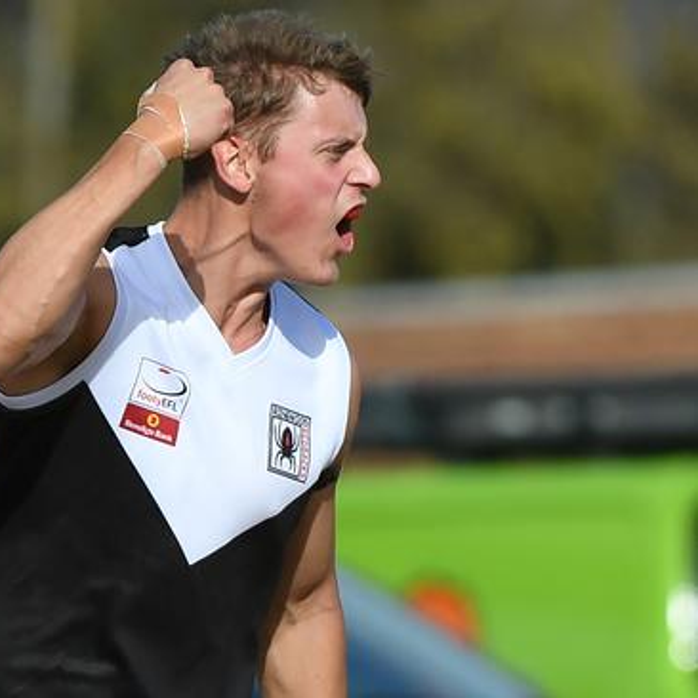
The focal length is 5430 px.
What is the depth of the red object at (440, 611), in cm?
2064.1
